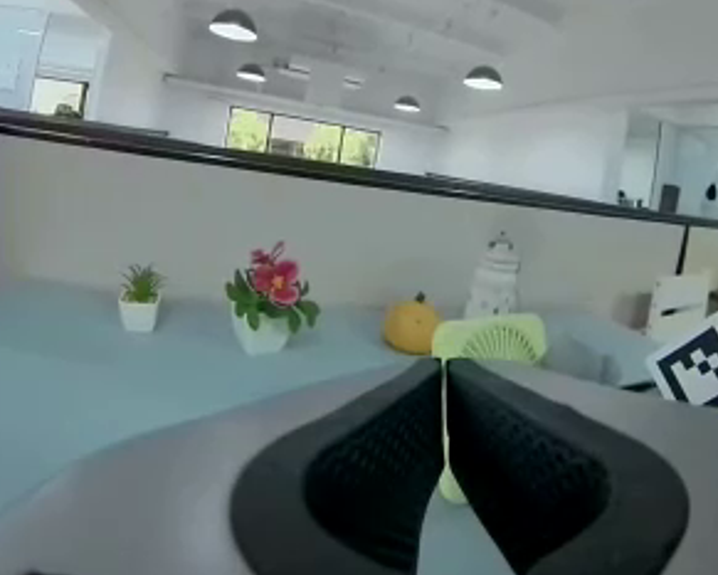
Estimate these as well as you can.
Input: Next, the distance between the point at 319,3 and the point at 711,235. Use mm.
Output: 5442 mm
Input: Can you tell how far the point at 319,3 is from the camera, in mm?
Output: 4315 mm
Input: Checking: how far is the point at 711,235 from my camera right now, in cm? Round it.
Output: 100 cm
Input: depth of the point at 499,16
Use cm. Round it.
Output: 393 cm
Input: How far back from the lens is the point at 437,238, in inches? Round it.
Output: 29 in
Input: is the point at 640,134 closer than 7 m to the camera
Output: yes
